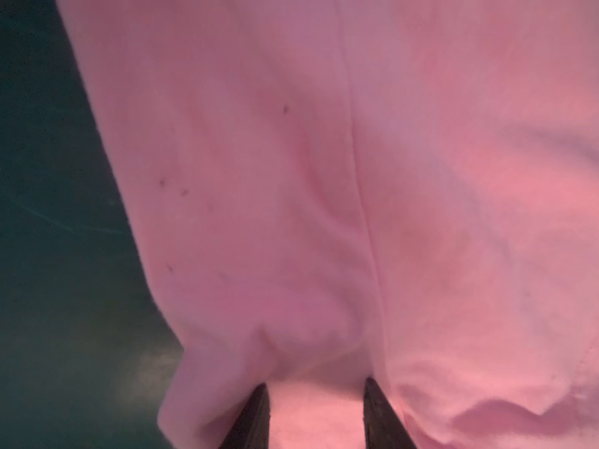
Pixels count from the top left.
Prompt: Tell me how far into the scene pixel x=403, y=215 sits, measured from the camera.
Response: 0.084m

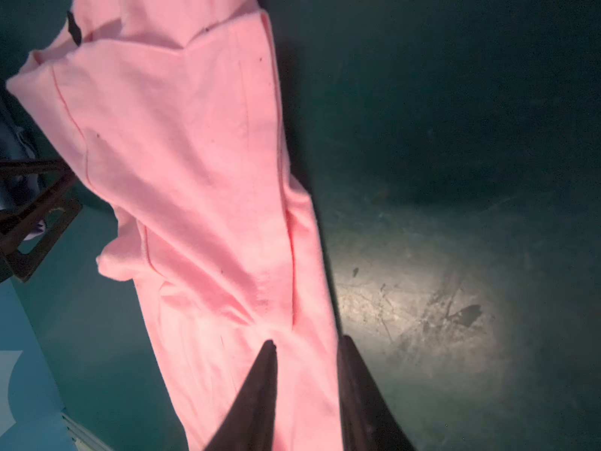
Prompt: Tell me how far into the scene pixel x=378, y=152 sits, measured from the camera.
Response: 0.120m

